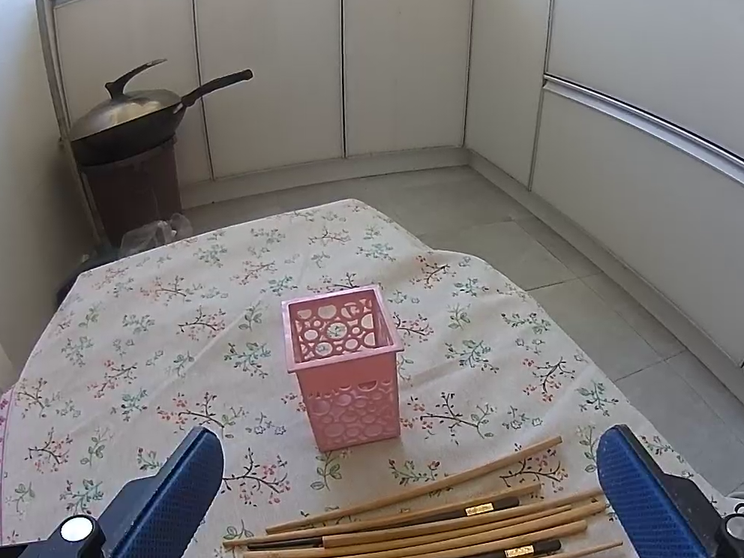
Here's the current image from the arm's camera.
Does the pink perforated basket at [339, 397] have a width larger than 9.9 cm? No
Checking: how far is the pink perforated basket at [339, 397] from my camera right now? It's about 32.0 cm away.
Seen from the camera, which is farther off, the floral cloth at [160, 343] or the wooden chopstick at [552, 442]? It would be the floral cloth.
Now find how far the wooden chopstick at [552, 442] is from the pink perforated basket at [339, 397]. I'd say 17.5 cm.
